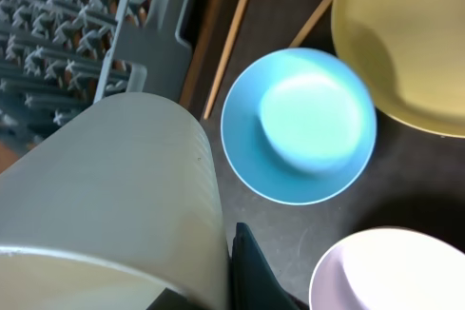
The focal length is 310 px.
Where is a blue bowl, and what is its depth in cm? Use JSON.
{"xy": [298, 115], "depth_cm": 27.6}
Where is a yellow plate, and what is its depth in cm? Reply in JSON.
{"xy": [429, 21], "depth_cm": 23.0}
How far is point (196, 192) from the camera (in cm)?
8.4
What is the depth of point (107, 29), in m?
0.378
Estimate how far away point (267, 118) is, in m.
0.289
